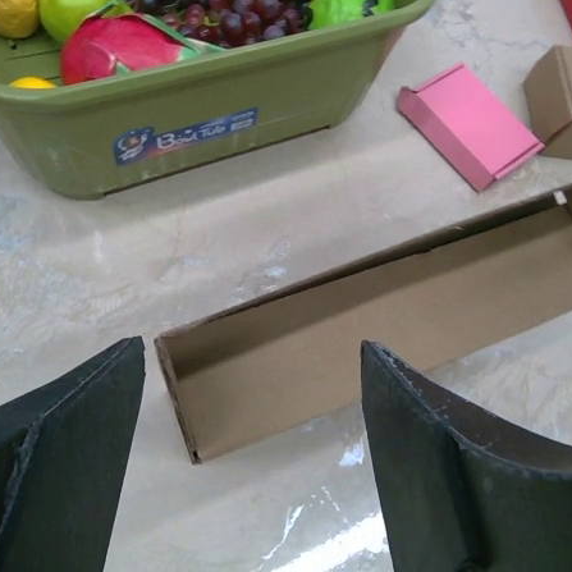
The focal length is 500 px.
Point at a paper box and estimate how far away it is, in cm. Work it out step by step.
Location: (456, 111)
Opposite edges: (428, 82), (512, 171)
Apparent span = sqrt((512 - 428)^2 + (171 - 82)^2) = 122 px
Real span: about 12.9 cm
Depth = focal length * real span / apparent span = 500 * 12.9 / 122 = 52.9 cm
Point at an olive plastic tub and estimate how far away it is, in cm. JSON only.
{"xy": [92, 140], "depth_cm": 34.8}
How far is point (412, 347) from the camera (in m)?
0.254
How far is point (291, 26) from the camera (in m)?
0.448
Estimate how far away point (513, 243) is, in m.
0.287
